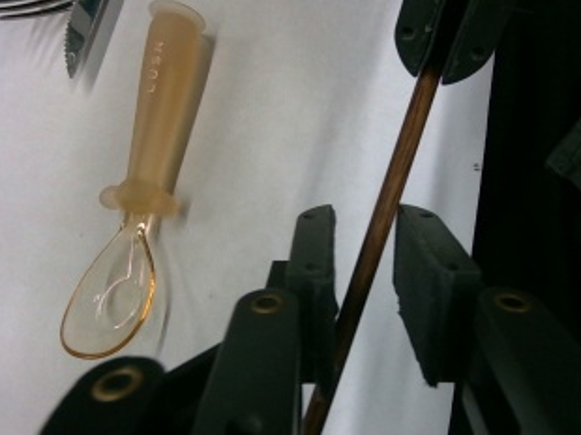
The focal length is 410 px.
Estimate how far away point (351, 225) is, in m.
0.147
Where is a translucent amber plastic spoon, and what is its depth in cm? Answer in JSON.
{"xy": [109, 306], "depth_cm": 14.7}
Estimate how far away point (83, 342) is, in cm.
14.5
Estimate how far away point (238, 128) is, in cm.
15.8
